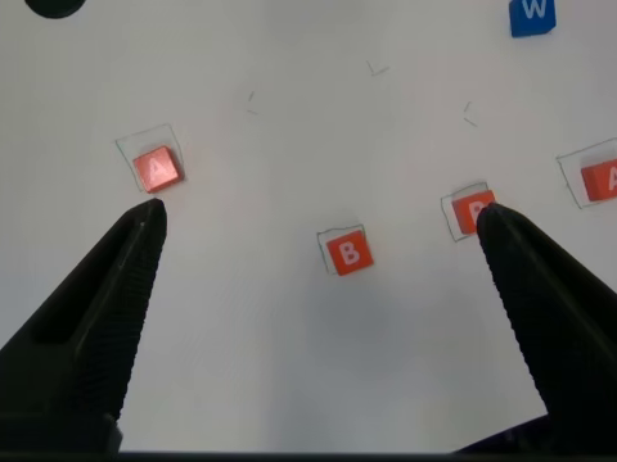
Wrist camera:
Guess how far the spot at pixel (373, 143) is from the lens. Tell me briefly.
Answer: It's roughly 35.7 cm from the lens.
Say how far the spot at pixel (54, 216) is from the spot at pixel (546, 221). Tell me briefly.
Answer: That's roughly 42.2 cm.
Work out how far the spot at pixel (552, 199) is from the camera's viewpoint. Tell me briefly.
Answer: That's 36.5 cm.
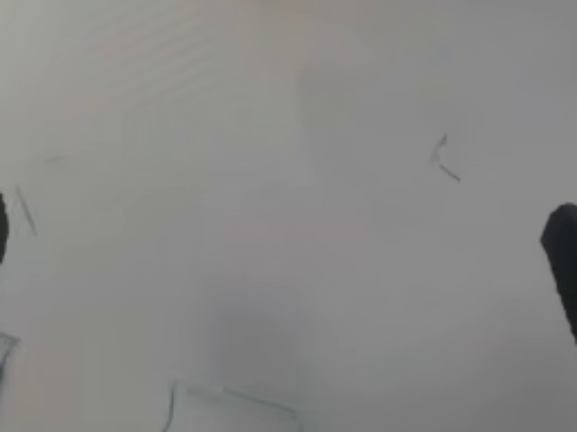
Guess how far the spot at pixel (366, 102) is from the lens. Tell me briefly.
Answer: It's roughly 26.3 cm from the lens.
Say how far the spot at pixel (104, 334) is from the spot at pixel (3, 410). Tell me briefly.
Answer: That's roughly 4.6 cm.
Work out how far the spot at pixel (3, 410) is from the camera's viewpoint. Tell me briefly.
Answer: That's 25.1 cm.
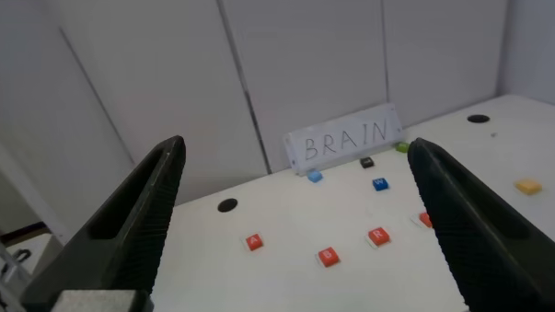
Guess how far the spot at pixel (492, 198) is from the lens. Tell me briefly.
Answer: It's roughly 8.8 cm from the lens.
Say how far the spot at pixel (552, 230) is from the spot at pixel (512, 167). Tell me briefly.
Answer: That's roughly 20.2 cm.
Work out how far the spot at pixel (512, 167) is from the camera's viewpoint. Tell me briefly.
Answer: That's 70.2 cm.
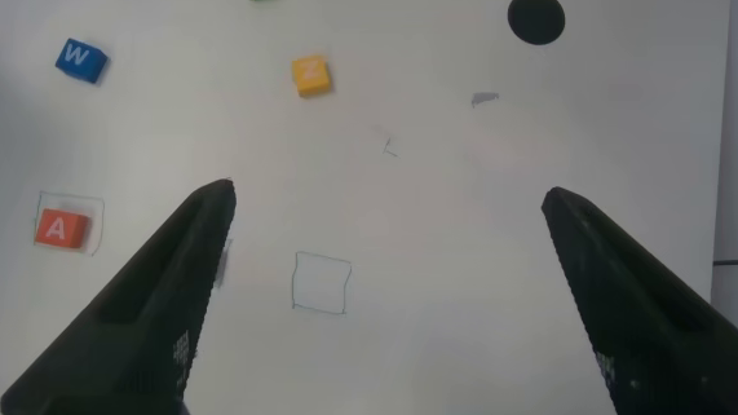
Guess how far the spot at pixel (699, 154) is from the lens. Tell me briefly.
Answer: It's roughly 42.0 cm from the lens.
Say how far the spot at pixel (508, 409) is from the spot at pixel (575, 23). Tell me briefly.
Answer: That's roughly 37.7 cm.
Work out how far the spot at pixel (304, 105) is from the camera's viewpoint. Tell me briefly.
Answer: That's 39.2 cm.
